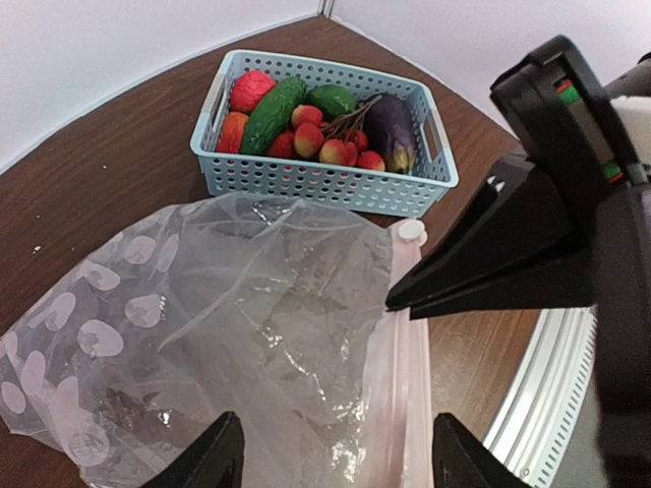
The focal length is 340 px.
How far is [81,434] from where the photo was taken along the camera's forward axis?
0.206 meters

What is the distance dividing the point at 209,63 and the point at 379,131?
0.342 meters

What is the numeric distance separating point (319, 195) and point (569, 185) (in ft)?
1.059

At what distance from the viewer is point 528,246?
3.57 inches

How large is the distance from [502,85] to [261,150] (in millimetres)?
317

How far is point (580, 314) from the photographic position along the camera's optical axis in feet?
1.414

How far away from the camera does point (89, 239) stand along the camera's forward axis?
32.5 cm

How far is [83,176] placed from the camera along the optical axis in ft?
1.179

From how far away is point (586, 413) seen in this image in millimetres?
355

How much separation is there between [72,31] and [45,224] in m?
0.278

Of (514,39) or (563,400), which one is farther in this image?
(514,39)

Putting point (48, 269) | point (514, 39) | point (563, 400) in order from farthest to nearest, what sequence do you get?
point (514, 39) → point (563, 400) → point (48, 269)

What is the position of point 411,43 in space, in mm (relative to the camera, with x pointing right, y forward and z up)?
(173, 655, 474)

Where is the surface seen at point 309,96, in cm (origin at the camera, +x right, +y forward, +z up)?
(-3.4, 43.9, 21.9)

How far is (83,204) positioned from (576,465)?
716 millimetres

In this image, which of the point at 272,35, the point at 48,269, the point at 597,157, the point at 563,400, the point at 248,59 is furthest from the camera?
the point at 272,35

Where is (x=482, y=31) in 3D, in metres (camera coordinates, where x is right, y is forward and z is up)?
(0.296, 0.540, 0.447)

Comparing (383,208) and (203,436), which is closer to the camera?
(203,436)

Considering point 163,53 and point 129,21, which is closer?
point 129,21

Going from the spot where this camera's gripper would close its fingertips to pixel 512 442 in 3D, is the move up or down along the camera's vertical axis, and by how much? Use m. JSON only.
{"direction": "down", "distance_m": 0.165}

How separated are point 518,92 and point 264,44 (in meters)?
0.647

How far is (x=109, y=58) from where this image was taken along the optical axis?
397mm

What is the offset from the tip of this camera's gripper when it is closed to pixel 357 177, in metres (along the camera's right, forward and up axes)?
(0.023, 0.263, 0.135)

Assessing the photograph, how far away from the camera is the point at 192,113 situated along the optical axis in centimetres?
44.6

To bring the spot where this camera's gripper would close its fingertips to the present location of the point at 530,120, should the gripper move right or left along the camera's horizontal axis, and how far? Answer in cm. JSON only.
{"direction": "right", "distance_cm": 5.0}

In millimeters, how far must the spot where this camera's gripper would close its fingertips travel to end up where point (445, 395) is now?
287

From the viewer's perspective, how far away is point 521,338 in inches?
15.30
